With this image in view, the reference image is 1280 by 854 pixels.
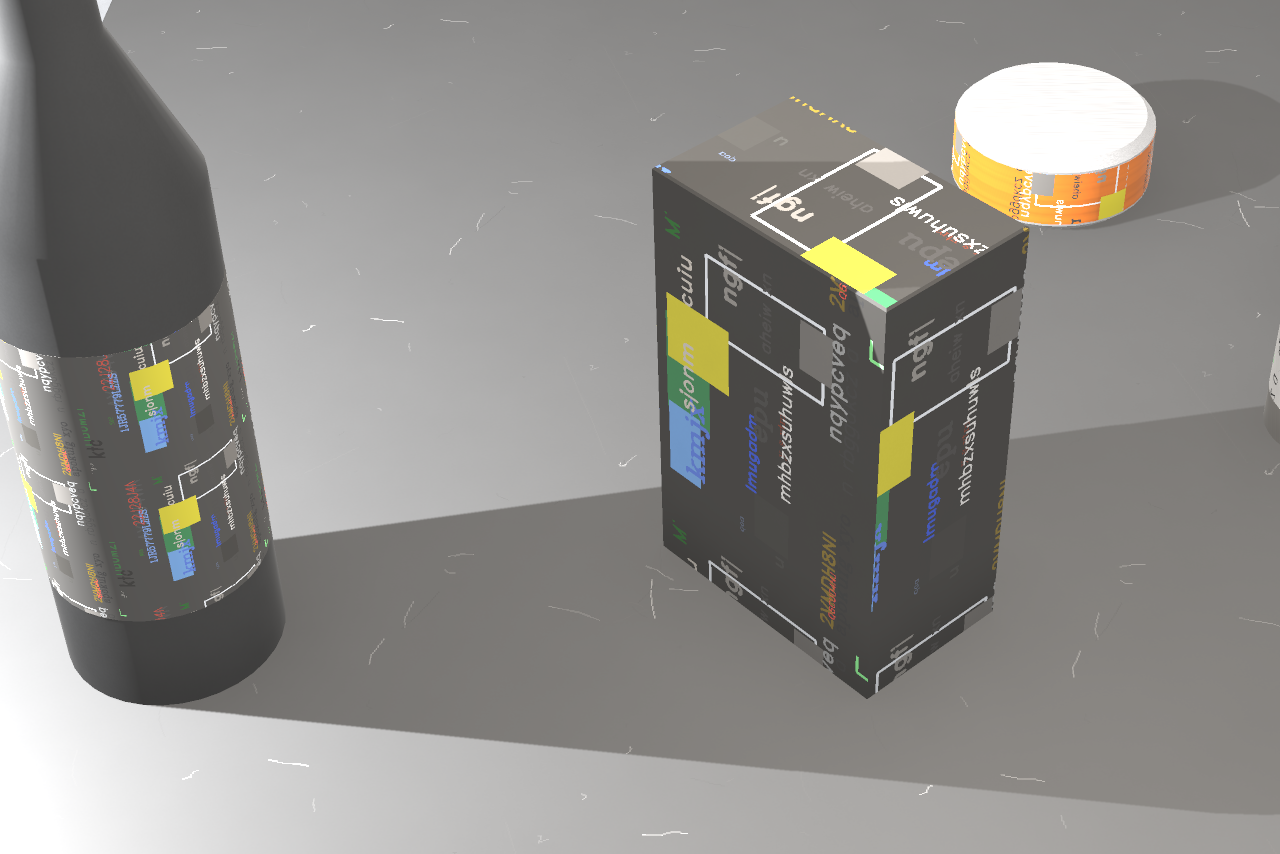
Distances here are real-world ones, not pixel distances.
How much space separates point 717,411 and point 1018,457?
0.511 ft

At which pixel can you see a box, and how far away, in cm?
(835, 386), 70.9 cm

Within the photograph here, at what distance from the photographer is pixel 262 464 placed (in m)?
0.88

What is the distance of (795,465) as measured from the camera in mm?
746

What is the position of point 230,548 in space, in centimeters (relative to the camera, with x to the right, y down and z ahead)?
(-13.4, 4.0, 75.9)

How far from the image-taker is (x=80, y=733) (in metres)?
0.78

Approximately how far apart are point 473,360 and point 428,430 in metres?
0.04

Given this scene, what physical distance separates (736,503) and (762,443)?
0.120 feet

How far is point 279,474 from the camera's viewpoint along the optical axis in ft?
2.87

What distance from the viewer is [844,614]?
76.4 centimetres

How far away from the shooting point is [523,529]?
0.85m

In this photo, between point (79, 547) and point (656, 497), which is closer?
point (79, 547)

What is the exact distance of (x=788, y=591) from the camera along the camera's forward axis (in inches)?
30.89

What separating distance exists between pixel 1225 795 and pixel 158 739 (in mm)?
350

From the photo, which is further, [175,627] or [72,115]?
[175,627]

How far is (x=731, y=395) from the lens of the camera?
0.76 meters

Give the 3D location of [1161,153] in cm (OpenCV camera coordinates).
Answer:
(23.0, -12.1, 102.4)

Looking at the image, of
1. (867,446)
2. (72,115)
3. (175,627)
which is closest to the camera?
(72,115)
